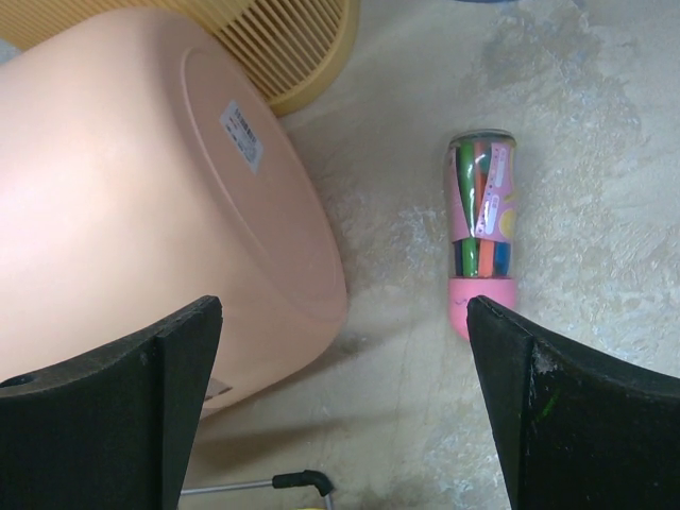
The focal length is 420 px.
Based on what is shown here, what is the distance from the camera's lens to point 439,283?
306 mm

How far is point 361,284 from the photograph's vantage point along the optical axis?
324mm

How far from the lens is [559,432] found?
0.283ft

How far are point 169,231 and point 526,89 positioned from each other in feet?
0.859

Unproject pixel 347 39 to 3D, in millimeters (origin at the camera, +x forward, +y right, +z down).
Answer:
(331, 1, -176)

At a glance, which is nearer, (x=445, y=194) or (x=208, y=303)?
(x=208, y=303)

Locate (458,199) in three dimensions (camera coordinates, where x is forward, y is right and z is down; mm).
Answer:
(267, 71, -39)

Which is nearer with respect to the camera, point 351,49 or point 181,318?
point 181,318

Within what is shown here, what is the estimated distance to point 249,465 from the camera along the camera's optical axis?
0.345 meters

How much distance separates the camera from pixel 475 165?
0.857 feet

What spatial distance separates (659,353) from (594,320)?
0.041m

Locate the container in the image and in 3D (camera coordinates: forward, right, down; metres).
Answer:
[138, 191], at (0.158, -0.080, -0.026)

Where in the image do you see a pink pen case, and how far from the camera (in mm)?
[480,228], 261 mm

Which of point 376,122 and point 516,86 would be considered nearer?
point 516,86

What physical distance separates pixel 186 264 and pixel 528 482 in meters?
0.138

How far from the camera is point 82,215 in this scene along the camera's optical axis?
0.515ft

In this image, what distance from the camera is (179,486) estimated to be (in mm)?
114

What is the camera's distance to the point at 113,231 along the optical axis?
0.159 m

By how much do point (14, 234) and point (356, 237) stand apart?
0.217 metres
